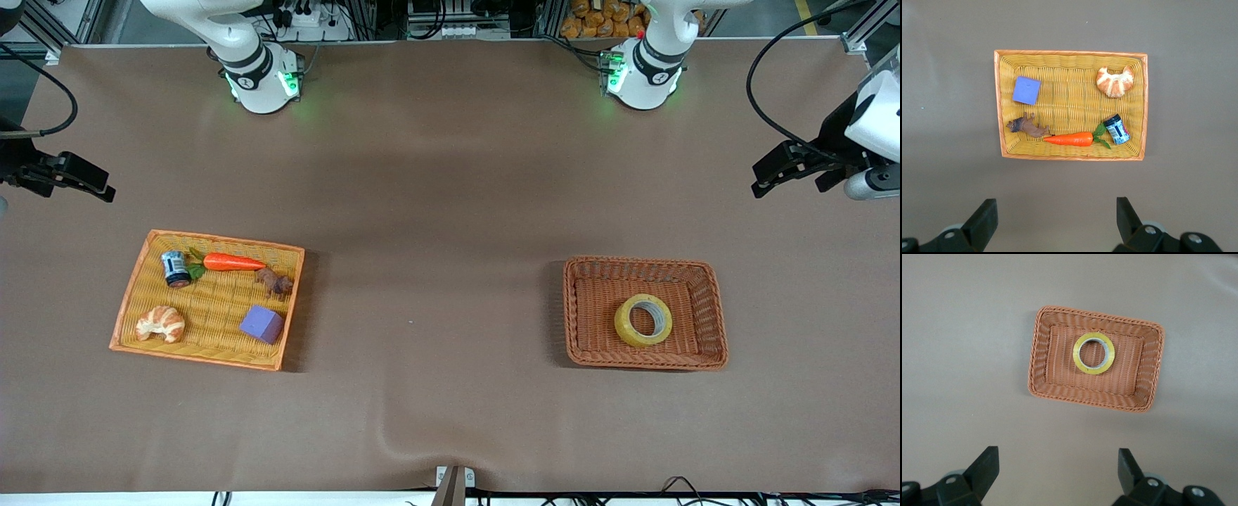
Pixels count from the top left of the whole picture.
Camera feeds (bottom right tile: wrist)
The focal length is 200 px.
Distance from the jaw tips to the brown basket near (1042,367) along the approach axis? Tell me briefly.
Something like 43.7 cm.
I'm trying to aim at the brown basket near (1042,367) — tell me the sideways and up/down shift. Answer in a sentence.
I'd say 7.6 cm left and 6.8 cm up.
